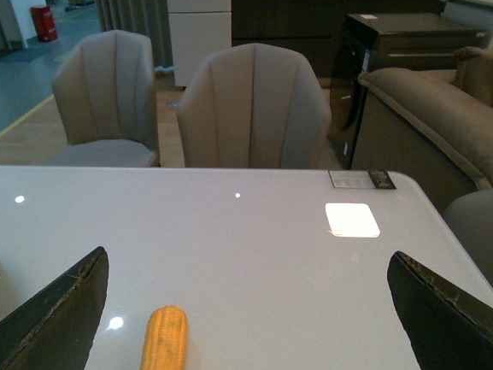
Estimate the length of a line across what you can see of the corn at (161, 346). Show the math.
True span ≈ 4.8 cm
Opposite edges: (145, 344), (186, 349)
Span in the image = √((186 - 145)² + (349 - 344)²) = 41 px
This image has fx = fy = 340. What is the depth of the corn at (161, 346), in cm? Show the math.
Distance = focal length · true span / span in the image = 340 · 4.8 / 41 = 39.8 cm
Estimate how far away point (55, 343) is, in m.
0.07
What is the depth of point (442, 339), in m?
0.08
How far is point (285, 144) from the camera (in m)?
1.04
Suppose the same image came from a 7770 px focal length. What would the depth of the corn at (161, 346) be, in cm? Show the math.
Distance = focal length · true span / span in the image = 7770 · 4.8 / 41 = 909.7 cm
